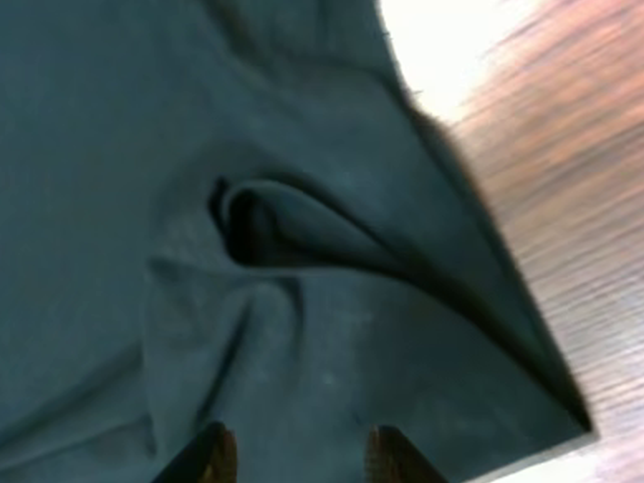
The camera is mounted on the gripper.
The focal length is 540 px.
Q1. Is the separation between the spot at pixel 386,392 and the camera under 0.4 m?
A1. Yes

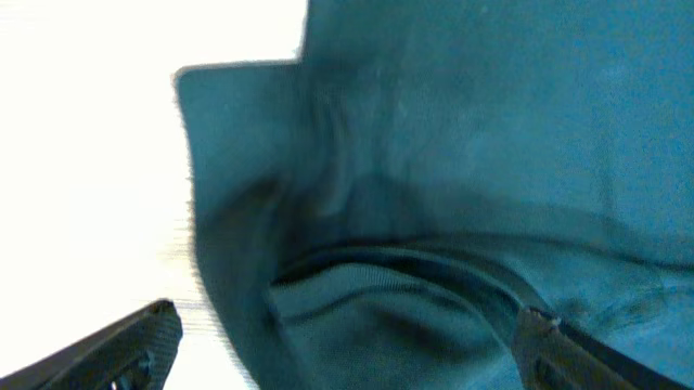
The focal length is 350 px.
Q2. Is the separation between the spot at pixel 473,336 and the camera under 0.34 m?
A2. Yes

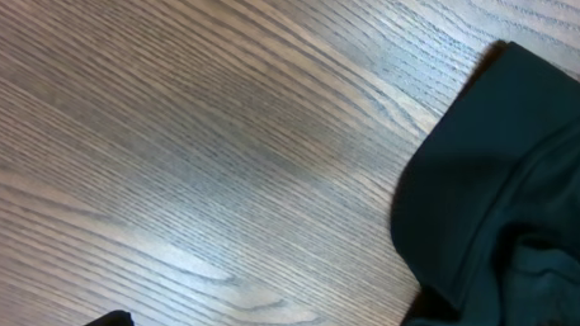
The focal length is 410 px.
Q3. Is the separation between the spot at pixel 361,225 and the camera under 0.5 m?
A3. Yes

